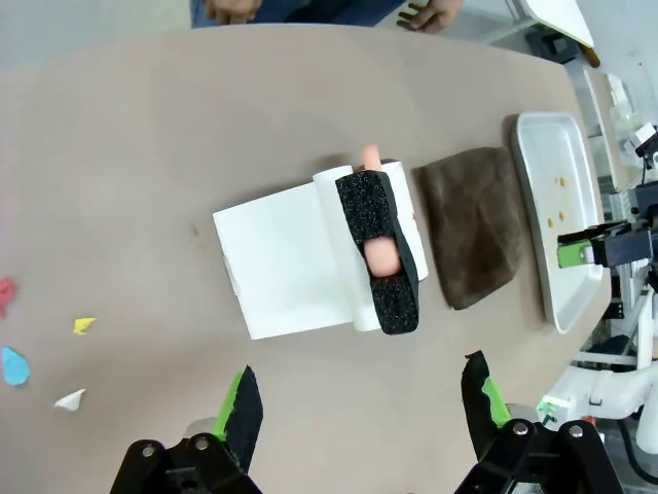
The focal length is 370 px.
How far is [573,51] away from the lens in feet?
7.676

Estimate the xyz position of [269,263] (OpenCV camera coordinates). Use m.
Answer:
(-0.043, 0.008, 0.266)

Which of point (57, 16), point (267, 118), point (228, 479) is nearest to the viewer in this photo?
point (228, 479)

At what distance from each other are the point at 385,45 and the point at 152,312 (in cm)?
36.0

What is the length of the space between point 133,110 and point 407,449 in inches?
16.59

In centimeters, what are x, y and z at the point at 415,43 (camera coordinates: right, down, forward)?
(10.6, -25.7, 40.4)

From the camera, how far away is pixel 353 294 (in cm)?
24.5

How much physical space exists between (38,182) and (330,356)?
0.908 ft

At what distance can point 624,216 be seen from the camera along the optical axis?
54.23 inches

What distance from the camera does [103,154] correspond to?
0.752 ft

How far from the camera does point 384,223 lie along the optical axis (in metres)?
0.171

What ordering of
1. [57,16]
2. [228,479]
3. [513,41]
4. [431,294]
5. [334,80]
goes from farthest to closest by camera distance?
1. [513,41]
2. [57,16]
3. [431,294]
4. [334,80]
5. [228,479]

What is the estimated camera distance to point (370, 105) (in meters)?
0.360

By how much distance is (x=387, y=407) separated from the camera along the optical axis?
0.356 m

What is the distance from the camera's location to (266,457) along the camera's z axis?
0.286m

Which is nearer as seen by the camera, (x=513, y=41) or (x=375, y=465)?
(x=375, y=465)

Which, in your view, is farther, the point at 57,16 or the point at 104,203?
the point at 57,16

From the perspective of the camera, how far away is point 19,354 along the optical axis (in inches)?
7.46

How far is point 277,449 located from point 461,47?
54.2cm

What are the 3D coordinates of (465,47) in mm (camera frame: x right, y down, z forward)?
(197, -296, 462)

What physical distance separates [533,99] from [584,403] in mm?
685

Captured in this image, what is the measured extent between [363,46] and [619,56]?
3.482 m

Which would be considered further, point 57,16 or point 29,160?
point 57,16
